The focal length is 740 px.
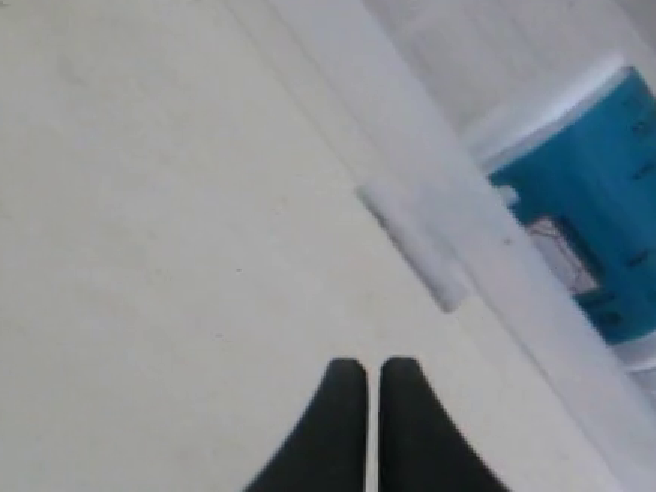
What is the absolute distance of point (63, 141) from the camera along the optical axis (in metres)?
0.300

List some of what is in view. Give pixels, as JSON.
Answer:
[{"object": "bottle", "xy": [628, 222]}]

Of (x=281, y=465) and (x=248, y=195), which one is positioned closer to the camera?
(x=281, y=465)

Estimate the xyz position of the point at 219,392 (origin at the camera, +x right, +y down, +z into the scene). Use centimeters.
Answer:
(-4.2, 5.8, 30.1)

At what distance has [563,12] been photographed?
0.310 m

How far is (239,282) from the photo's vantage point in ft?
0.992

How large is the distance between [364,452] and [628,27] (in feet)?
0.917

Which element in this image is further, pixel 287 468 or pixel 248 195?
pixel 248 195

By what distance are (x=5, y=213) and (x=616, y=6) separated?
0.265 m

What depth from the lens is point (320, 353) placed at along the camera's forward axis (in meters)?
0.304

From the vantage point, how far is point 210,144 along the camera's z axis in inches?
11.94

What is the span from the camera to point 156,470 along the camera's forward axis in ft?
0.979

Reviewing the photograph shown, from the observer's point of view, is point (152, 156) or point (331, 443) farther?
point (152, 156)

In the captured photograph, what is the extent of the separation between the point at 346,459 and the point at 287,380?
21.9cm

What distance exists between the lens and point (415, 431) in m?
0.092

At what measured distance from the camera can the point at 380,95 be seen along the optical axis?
1.010 ft

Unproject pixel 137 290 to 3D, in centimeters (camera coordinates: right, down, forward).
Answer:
(-7.5, 1.7, 30.0)
